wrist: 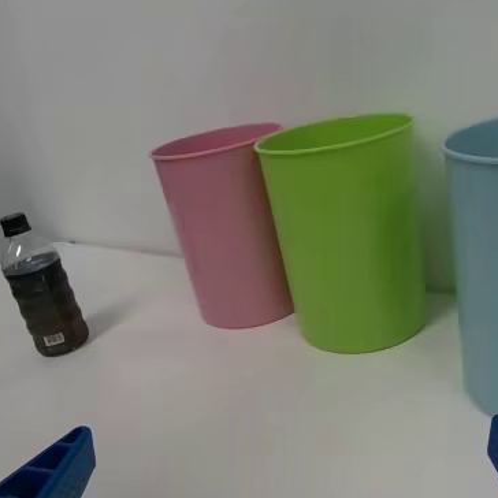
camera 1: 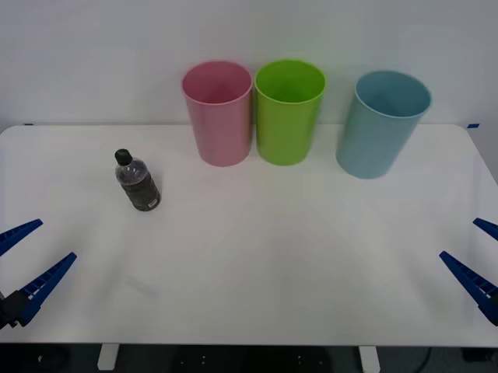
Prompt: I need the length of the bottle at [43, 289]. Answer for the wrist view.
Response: 18.0 centimeters.

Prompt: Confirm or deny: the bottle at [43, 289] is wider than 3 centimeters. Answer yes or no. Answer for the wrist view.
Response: Yes.

